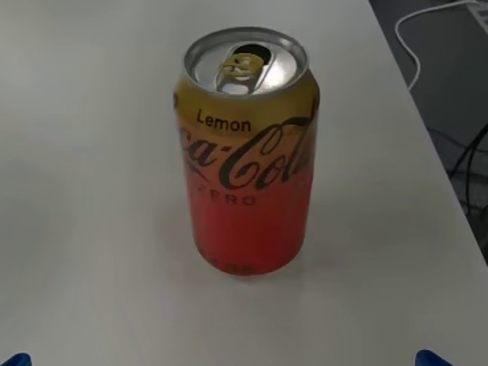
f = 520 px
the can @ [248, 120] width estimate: 6 cm.
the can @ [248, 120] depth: 21 cm.
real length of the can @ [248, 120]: 13 cm.
